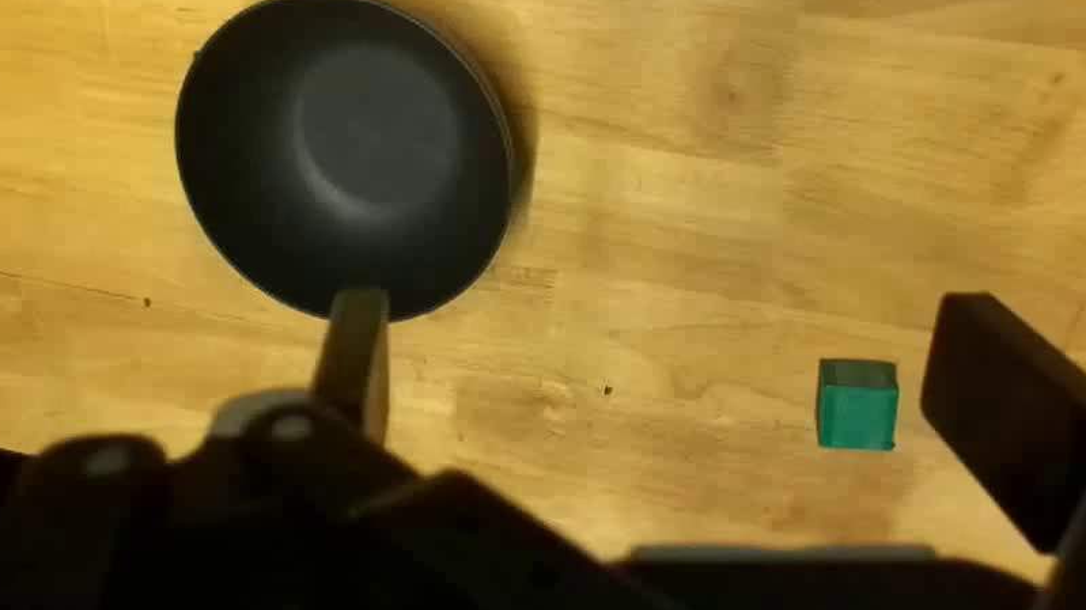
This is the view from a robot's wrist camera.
**Question:** Estimate, in the real 3D scene, the distance from the round black bowl at x=351, y=150 to the wooden tabletop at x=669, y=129. Report lengths in cm.
**Answer:** 17.4 centimetres

**Question:** width of the round black bowl (cm)?
**Answer:** 18.4 centimetres

